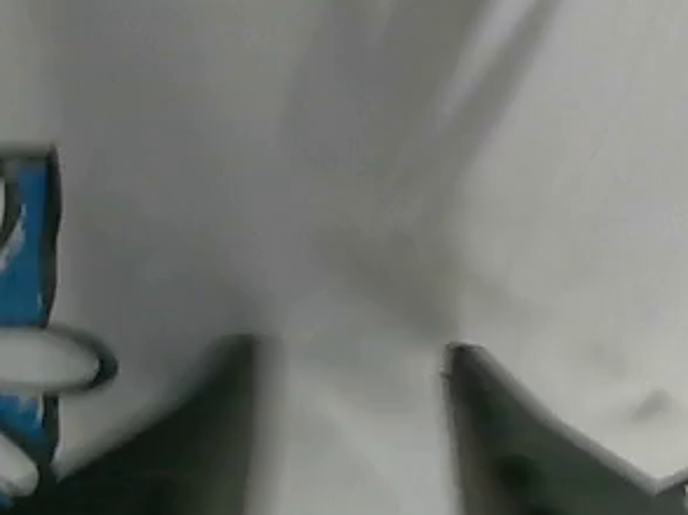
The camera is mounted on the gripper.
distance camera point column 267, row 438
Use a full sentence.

In this image, the depth of point column 267, row 438 is roughly 160 millimetres.

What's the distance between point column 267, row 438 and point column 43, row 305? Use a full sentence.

The vector from point column 267, row 438 to point column 43, row 305 has a length of 46 millimetres.

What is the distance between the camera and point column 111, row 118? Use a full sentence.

The z-distance from the camera to point column 111, row 118 is 125 millimetres.

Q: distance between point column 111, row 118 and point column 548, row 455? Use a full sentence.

Taking depth into account, point column 111, row 118 and point column 548, row 455 are 73 millimetres apart.

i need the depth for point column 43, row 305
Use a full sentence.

Looking through the camera, point column 43, row 305 is about 137 millimetres away.

